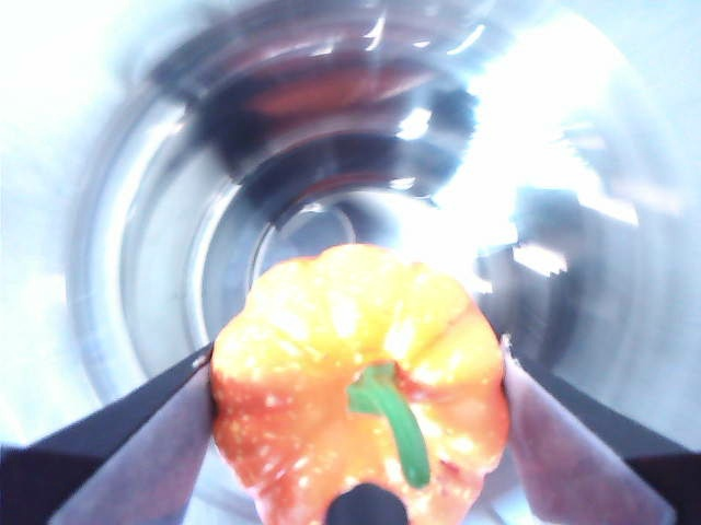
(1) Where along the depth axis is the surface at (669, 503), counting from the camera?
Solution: 2.7 inches.
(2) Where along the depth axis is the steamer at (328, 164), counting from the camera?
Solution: 11.0 inches.
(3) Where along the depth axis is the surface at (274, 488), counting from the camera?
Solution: 4.0 inches.
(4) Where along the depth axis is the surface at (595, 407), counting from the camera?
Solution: 3.8 inches.
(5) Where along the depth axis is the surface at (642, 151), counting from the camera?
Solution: 8.5 inches.
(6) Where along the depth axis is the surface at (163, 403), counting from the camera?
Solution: 3.7 inches.
